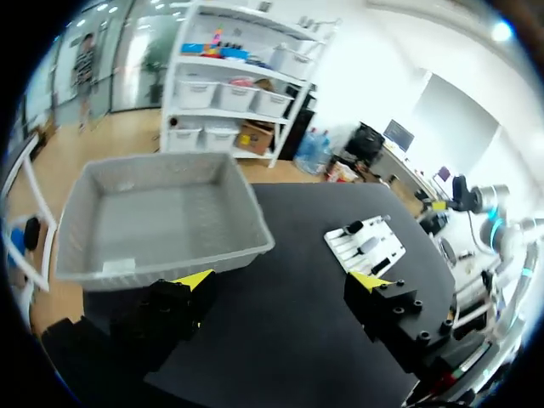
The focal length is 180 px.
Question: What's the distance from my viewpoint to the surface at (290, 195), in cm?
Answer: about 47.1 cm

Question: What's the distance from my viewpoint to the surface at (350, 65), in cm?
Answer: about 159.2 cm

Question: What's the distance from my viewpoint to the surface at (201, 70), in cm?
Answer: about 117.9 cm

